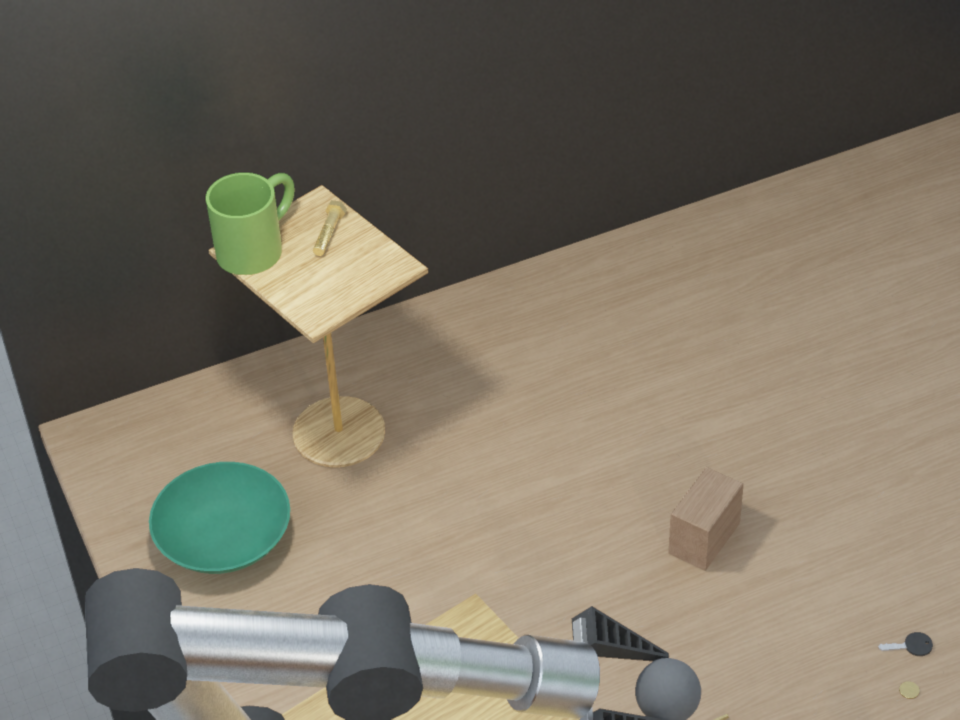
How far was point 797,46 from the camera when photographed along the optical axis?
2.376 metres

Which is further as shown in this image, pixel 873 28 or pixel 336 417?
pixel 873 28

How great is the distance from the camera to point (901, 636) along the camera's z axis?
2.023m

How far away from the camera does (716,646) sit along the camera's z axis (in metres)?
2.022

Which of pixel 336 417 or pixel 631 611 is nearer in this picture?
pixel 631 611

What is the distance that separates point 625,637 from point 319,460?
20.90 inches

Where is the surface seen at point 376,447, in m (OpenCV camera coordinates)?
(-0.113, 0.096, 2.212)

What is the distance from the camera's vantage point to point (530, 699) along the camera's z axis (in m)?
1.707

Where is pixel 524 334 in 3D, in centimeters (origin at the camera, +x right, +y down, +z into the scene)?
(5.1, -2.9, 233.4)

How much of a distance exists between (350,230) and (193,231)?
0.199 metres

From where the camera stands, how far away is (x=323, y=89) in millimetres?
2114

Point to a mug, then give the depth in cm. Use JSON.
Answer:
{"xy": [247, 221], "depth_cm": 198.0}

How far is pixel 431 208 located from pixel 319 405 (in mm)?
258

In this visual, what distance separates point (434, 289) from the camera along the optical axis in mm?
2387

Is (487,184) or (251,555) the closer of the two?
(251,555)

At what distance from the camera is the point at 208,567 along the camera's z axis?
82.72 inches

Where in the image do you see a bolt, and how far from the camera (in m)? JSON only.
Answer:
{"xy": [329, 225], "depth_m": 2.057}

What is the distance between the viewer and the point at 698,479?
2.086 m

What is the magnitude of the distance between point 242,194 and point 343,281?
0.137m
